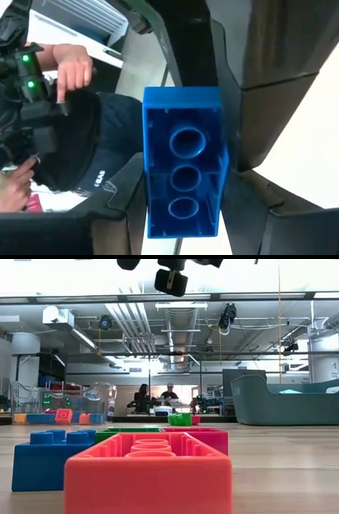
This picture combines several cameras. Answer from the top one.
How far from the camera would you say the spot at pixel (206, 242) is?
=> 46.2 cm
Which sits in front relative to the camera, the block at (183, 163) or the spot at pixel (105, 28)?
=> The block at (183, 163)
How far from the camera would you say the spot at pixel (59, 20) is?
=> 405.4 cm
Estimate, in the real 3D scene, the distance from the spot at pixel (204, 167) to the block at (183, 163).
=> 0.8 cm
